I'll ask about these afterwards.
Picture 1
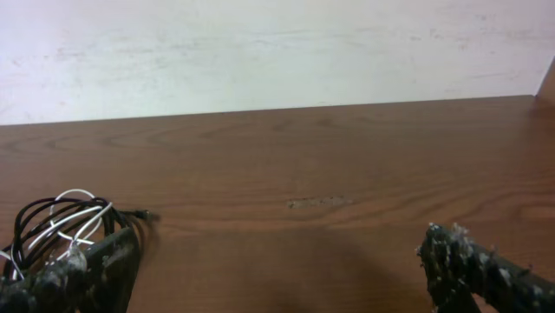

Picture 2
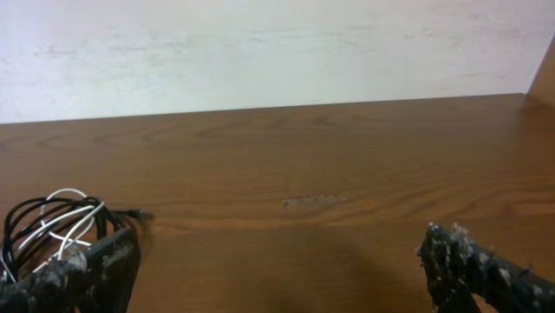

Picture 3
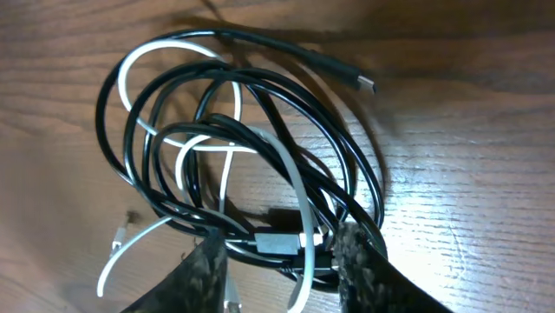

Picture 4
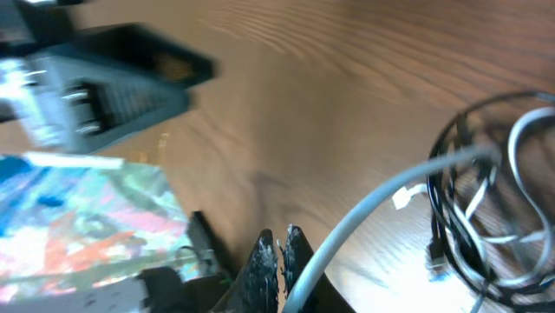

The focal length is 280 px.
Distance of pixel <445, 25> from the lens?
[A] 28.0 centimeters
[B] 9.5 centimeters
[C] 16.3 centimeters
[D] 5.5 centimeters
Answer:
A
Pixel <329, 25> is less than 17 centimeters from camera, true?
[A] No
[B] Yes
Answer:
A
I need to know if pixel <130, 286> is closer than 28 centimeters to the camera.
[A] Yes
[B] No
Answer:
B
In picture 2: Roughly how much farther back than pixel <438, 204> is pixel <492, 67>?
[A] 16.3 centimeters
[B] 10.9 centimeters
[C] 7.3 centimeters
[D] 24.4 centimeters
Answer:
D
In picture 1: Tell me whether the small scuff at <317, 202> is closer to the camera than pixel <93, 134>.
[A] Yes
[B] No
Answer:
A
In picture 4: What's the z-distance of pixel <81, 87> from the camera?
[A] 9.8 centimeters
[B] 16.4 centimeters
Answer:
B
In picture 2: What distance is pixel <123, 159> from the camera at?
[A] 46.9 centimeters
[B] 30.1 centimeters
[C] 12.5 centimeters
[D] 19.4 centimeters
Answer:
A
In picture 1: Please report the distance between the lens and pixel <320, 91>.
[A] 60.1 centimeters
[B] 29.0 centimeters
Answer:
A
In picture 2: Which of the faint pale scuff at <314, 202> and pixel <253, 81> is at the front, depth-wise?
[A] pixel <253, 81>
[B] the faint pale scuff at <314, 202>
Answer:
B
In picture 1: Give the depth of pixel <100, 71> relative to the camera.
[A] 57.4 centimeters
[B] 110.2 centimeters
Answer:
A
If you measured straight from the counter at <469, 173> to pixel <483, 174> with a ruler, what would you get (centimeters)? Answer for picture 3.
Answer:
0.5 centimeters
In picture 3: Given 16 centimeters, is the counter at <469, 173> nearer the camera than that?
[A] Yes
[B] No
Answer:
A
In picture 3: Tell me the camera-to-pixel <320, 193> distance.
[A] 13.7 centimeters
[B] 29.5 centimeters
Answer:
A
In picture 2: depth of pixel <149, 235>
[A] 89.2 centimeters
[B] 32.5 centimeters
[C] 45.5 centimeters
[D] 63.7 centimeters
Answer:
B
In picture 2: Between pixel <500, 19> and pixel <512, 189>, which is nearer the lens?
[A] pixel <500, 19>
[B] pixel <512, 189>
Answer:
B
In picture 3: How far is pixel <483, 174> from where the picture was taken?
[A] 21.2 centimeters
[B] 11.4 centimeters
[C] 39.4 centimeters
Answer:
B
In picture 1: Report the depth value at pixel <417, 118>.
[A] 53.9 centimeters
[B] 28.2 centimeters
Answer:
A
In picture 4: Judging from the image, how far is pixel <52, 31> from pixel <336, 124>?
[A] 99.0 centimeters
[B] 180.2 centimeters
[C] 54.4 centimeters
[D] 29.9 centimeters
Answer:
D
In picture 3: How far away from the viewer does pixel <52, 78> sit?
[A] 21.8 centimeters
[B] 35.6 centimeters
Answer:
A
